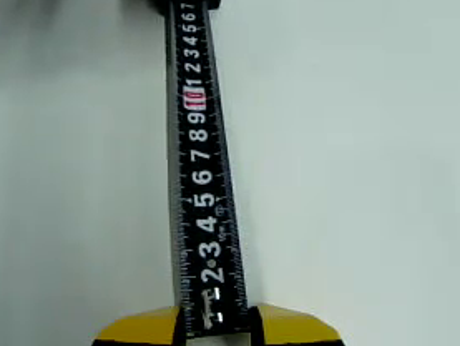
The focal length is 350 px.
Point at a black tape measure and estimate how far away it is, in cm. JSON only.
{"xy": [203, 200], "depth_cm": 13.0}
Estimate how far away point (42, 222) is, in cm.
14.5
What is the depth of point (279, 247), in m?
0.134
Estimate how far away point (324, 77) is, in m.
0.172
